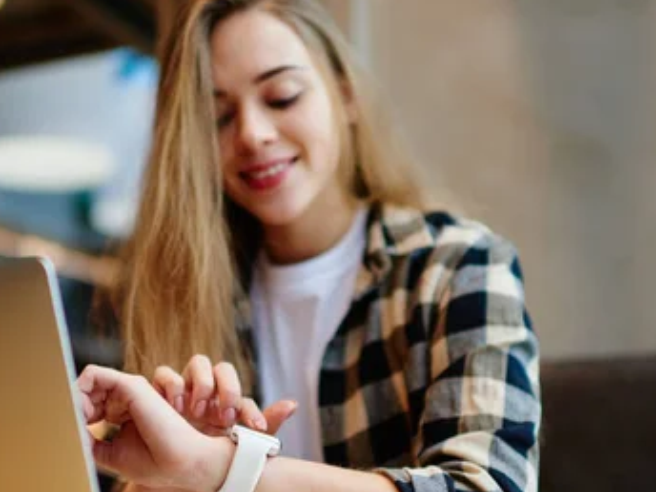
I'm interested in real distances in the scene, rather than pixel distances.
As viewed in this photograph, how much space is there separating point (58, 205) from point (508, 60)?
6.91 meters

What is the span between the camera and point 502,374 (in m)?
1.07

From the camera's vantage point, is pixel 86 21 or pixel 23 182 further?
pixel 23 182

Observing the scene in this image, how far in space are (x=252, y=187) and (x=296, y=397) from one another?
0.31 m

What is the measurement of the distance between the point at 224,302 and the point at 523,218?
2.55ft

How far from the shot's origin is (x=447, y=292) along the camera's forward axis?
120 centimetres

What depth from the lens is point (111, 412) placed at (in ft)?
2.89

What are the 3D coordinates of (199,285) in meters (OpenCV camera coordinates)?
(-0.18, 0.05, 1.31)

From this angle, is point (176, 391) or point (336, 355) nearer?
point (176, 391)

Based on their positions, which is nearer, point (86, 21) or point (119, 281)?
point (119, 281)

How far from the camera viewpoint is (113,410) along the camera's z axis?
88cm

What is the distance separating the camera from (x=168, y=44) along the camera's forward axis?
142cm

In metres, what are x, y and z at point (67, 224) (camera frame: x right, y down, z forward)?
(-2.30, -0.19, 8.28)

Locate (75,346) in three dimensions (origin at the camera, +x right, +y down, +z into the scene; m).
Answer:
(-2.04, 0.81, 7.53)

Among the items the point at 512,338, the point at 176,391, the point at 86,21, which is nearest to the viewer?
the point at 176,391

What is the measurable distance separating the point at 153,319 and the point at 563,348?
2.87 ft

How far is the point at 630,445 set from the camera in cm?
134

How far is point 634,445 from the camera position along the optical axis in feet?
4.40

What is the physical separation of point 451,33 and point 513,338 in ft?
3.52

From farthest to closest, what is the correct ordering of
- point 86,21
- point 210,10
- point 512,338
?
point 86,21
point 210,10
point 512,338

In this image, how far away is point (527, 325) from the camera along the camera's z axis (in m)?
1.17

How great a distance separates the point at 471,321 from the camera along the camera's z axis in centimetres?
114

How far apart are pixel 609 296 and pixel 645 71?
43cm
